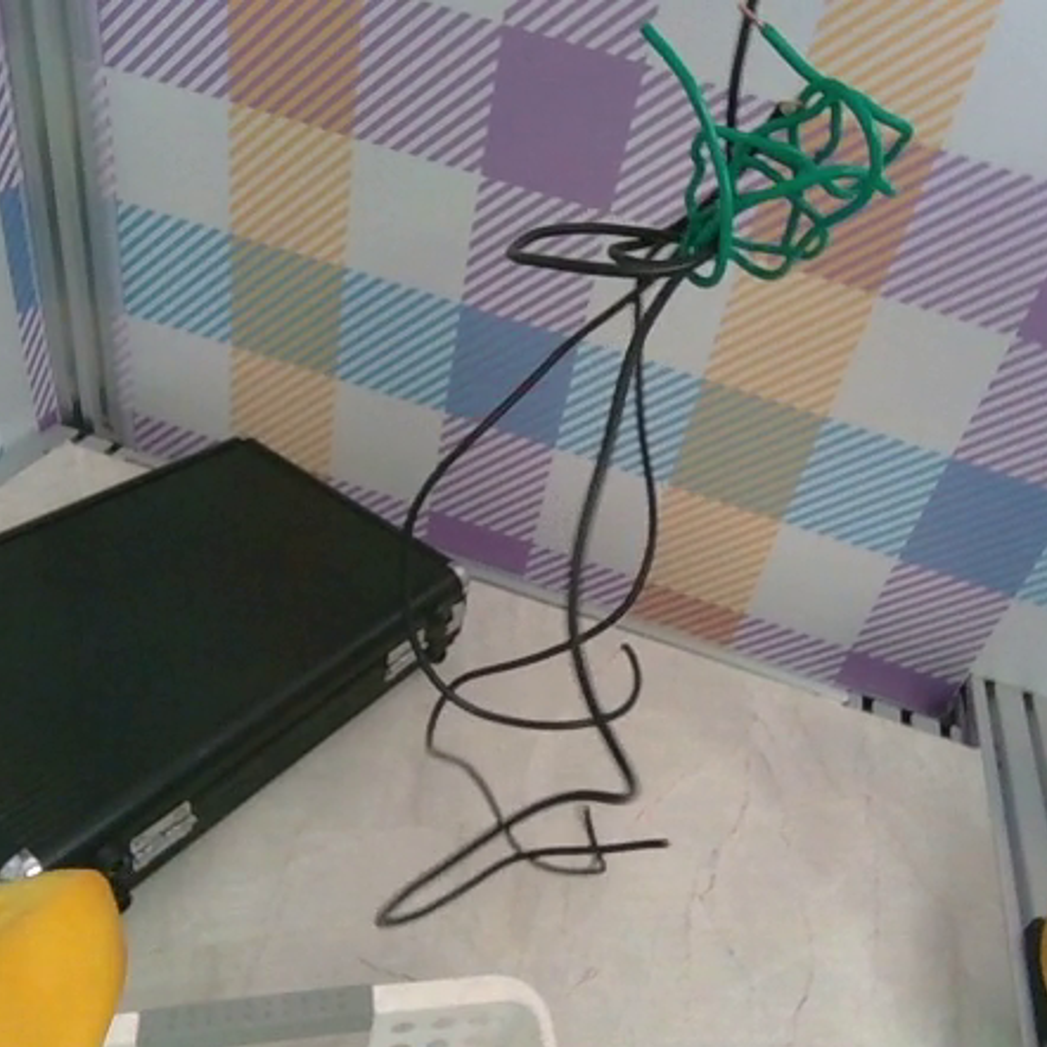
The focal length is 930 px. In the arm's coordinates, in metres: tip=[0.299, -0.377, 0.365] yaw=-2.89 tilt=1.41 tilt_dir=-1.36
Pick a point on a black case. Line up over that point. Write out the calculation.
Black case: at (74, 688)
Where the gripper would land: below the image
Error right in the image ≈ -0.190 m
Error up in the image ≈ 0.273 m
Image right, in the arm's axes = (cos(yaw), sin(yaw)) = (cos(-2.89), sin(-2.89)) = (-0.969, -0.249)
Image up, in the arm's axes = (-sin(yaw), cos(yaw)) = (0.249, -0.969)
Move = error right × image right + error up × image up = -0.190 × (-0.969, -0.249) + 0.273 × (0.249, -0.969) = (0.252, -0.217) m
New position = tip + move = (0.299, -0.377) + (0.252, -0.217) = (0.551, -0.594) m
Distance to move = √(0.252² + (-0.217)²) = 0.333 m
Lined up before the move (within 0.02 m)? 0.333 ≥ 0.02, so no
